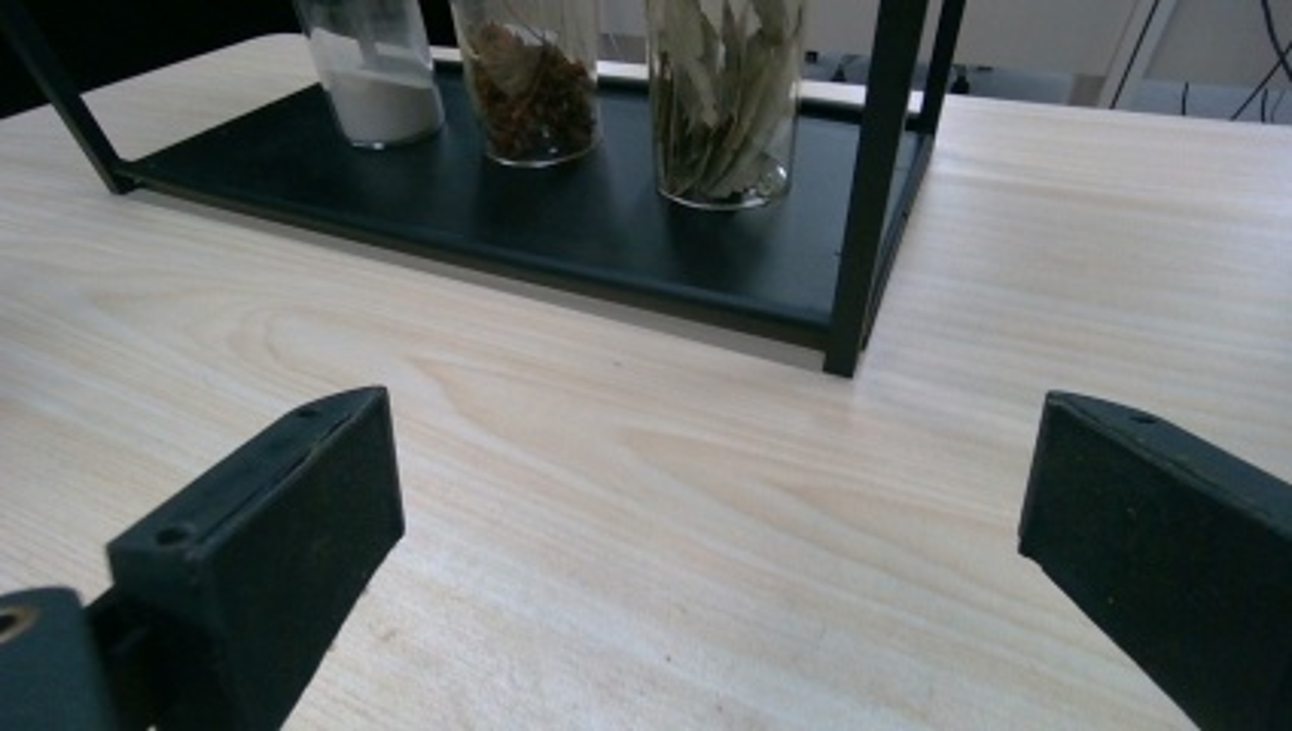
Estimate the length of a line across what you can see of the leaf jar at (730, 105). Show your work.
Physical span ≈ 6.0 cm
Endpoints: (653, 105), (796, 105)
Span in the image = 796 − 653 = 143 px
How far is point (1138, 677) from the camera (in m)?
0.145
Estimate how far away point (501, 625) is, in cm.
16.0
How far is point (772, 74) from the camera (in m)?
0.259
